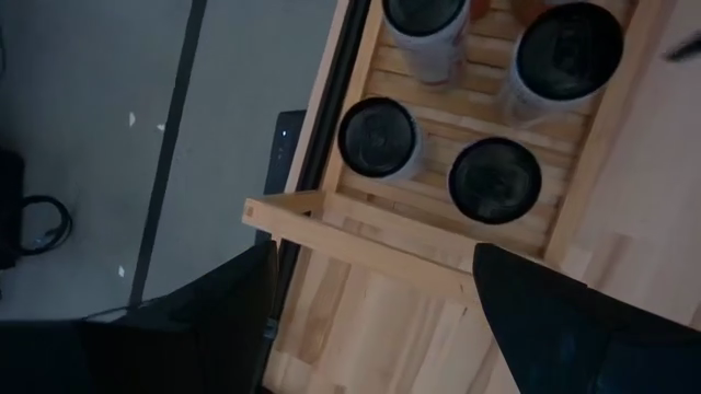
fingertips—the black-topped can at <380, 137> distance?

approx. 0.143 m

